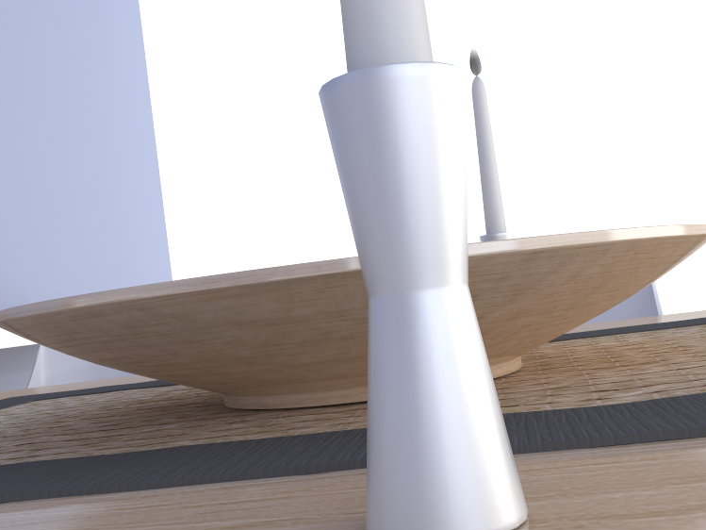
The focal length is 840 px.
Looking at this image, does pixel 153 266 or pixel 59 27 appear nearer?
pixel 59 27

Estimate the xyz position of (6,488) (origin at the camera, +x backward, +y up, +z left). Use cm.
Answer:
(-36, -10, 15)

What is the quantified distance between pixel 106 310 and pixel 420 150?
25 centimetres

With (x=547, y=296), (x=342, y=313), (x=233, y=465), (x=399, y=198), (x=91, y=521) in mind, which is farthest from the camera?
(x=547, y=296)

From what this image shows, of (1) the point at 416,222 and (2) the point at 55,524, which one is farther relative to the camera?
(2) the point at 55,524

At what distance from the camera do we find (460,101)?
224 millimetres

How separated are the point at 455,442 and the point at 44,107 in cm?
267

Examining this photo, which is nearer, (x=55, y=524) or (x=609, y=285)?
(x=55, y=524)

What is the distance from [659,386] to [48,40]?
267 centimetres

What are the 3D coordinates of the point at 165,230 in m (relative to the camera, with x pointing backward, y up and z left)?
(-3.39, 0.14, 0.75)

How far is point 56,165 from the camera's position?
8.74 feet

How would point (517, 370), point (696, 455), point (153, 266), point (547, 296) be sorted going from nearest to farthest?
1. point (696, 455)
2. point (547, 296)
3. point (517, 370)
4. point (153, 266)

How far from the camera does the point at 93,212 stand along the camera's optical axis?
285cm

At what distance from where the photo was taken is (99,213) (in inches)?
114

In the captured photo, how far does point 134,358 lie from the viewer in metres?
0.47

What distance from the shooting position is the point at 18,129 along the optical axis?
2.49m

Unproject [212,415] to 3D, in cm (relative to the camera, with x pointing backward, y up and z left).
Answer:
(-55, -10, 9)

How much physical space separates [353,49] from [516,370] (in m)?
0.38

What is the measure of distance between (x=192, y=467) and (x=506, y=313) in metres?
0.18

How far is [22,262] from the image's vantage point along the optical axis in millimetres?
2417

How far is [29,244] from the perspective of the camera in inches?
97.1

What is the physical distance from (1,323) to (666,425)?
0.37 meters

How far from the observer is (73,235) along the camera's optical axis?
2.71 metres
